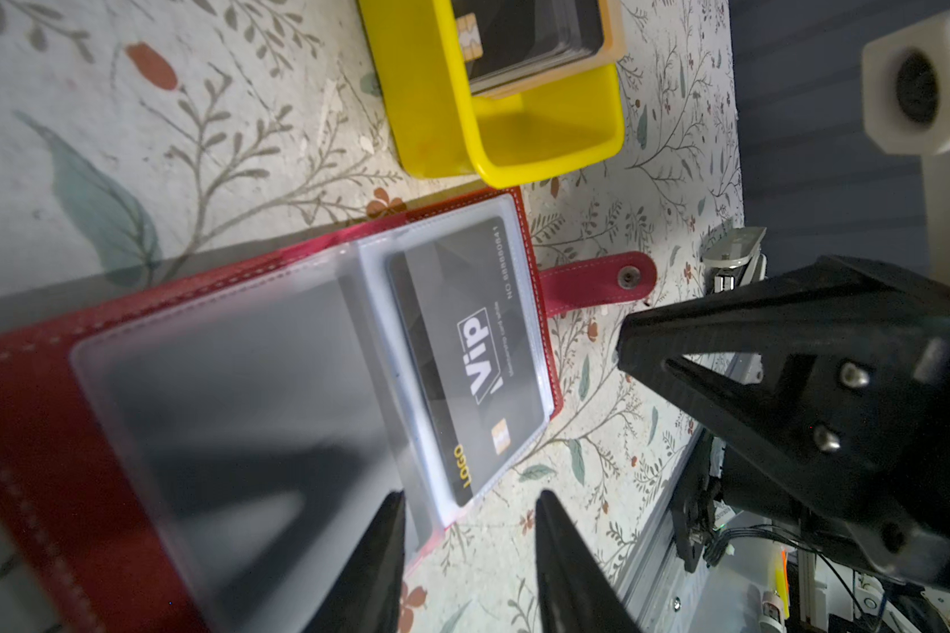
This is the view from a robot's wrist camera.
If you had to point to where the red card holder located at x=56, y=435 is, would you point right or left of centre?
Left
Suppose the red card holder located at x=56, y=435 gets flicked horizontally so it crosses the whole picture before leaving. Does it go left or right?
Right
